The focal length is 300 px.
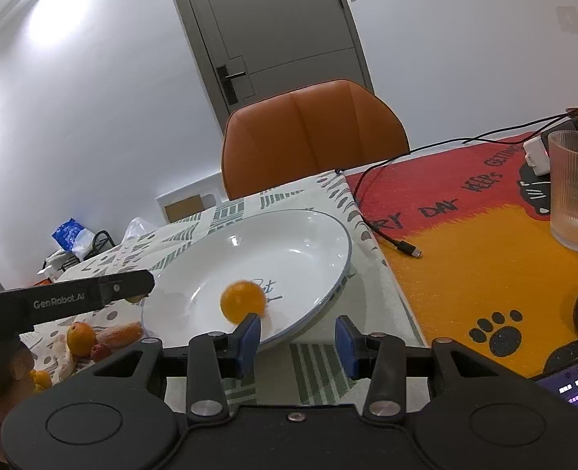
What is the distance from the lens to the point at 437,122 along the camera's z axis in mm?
1027

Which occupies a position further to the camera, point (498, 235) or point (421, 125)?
point (421, 125)

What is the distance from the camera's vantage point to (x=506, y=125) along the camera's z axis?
633 millimetres

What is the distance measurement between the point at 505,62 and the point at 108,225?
2.215 m

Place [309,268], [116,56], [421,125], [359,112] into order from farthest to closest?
[116,56], [421,125], [359,112], [309,268]

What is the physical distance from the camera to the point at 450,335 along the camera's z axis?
0.186 meters

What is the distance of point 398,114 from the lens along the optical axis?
1.367m

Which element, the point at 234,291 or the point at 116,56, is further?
the point at 116,56

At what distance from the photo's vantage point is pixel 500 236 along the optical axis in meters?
0.255

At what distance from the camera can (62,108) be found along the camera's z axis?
1422mm

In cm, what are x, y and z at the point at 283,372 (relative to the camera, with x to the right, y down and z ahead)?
(-0.4, 10.0, 20.5)

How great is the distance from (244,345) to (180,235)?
0.419 meters

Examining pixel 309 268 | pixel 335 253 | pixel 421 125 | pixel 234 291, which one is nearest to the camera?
pixel 234 291

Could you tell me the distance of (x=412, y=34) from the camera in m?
0.905

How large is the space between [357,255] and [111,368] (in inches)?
9.47

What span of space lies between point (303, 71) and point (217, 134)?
0.596m

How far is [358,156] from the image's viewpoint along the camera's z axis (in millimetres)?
775

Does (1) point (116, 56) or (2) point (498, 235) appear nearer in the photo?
(2) point (498, 235)

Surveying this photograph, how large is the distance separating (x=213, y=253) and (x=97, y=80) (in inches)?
70.09

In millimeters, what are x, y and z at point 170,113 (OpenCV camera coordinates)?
(-678, -701, 1553)

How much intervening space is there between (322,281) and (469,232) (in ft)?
0.553

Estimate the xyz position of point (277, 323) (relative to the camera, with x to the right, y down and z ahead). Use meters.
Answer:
(-0.010, 0.073, 0.244)

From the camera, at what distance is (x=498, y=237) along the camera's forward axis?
10.05 inches
